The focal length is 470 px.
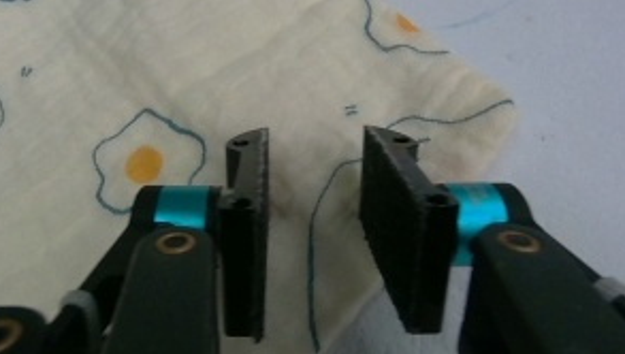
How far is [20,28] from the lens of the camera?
0.13 meters

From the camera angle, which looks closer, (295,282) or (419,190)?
(419,190)

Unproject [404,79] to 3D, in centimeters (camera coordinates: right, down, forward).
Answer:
(2.4, -2.6, 12.7)

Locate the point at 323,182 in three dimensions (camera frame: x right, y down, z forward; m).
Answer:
(0.002, 0.001, 0.114)

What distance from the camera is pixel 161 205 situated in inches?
3.00

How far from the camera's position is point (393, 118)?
12.2cm

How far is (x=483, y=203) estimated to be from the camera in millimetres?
78

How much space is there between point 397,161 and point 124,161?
7.1 centimetres

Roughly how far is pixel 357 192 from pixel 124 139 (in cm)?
6.1

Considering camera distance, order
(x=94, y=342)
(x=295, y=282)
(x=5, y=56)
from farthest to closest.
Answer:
1. (x=5, y=56)
2. (x=295, y=282)
3. (x=94, y=342)

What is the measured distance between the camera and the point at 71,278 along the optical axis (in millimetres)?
102

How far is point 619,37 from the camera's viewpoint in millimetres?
135

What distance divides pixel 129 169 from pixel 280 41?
5.5 centimetres

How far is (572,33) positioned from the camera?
0.14 m

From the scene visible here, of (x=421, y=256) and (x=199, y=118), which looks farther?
(x=199, y=118)

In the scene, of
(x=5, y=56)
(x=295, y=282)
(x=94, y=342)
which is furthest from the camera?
(x=5, y=56)

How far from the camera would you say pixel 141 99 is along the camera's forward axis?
0.12 metres

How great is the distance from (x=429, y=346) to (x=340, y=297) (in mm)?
20

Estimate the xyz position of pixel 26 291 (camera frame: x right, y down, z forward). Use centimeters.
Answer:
(-6.5, 2.6, 10.1)

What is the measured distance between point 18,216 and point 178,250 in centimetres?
6.9

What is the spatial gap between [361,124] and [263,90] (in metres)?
0.03

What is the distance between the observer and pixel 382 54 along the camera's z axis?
13.0cm

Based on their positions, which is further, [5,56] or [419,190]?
[5,56]
